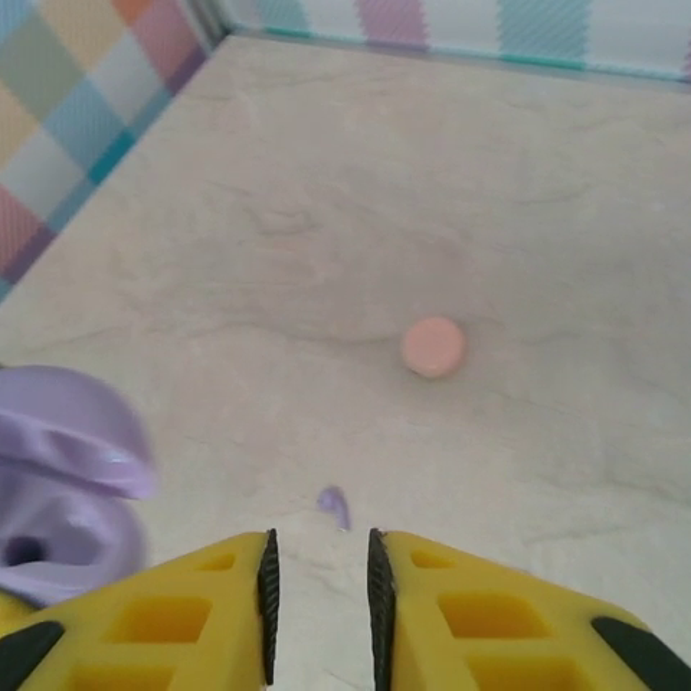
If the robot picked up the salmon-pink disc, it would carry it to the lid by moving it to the left in the frame.
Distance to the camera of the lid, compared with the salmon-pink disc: closer.
